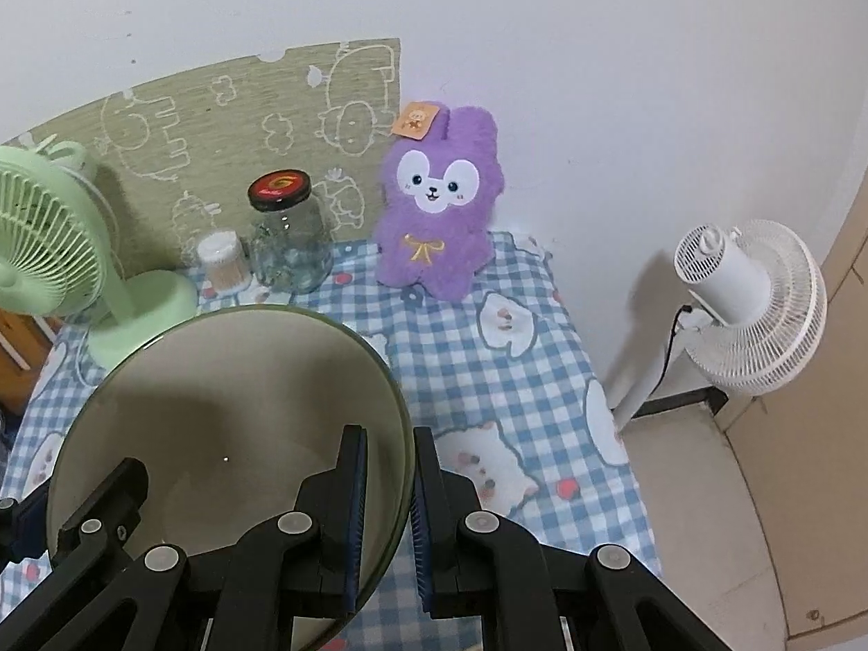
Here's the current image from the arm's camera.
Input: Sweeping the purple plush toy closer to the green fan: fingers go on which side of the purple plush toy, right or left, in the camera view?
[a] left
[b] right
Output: b
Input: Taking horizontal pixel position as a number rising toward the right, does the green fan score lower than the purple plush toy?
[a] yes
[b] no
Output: a
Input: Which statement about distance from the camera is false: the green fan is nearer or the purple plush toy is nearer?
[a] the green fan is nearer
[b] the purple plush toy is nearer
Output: b
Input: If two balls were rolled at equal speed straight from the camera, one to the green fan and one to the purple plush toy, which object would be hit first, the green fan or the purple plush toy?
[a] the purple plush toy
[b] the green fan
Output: b
